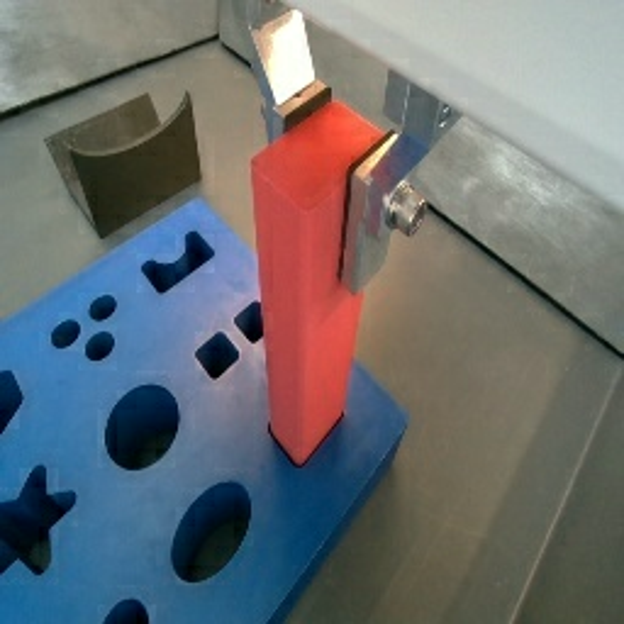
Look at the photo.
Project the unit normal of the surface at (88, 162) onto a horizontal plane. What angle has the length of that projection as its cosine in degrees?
4°

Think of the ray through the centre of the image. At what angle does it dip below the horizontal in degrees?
49°

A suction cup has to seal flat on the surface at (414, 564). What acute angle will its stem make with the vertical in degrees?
0°

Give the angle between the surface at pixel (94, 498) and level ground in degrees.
1°

